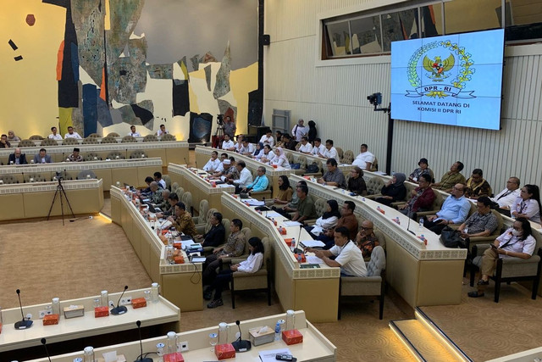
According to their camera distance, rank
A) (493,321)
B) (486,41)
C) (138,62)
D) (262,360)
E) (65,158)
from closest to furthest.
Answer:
(262,360) → (493,321) → (486,41) → (65,158) → (138,62)

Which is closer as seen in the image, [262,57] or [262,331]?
[262,331]

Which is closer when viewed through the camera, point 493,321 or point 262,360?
point 262,360

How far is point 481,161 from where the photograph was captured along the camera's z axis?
9828 millimetres

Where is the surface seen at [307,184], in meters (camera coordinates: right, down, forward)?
(0.72, 0.07, 9.91)

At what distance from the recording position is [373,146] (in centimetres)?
1350

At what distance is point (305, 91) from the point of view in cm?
1698

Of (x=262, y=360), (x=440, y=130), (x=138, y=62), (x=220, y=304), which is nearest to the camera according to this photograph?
(x=262, y=360)

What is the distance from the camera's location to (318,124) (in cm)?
1633

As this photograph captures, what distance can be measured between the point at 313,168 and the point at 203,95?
8723 millimetres

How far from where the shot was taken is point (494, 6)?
9.20m

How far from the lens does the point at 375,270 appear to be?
5.95 metres

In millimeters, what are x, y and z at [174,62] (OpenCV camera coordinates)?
(-3581, -4379, 18641)

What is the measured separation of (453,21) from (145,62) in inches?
453

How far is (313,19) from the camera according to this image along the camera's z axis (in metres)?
16.0

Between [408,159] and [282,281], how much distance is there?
6819mm

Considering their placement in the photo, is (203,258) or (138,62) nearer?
(203,258)

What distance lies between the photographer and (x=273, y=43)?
63.2 feet

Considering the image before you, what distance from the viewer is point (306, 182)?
32.6 feet

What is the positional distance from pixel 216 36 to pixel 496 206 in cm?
1409

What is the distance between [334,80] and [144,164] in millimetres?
6068

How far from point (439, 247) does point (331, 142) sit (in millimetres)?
6944

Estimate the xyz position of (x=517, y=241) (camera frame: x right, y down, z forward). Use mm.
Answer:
(2957, 723, 6066)
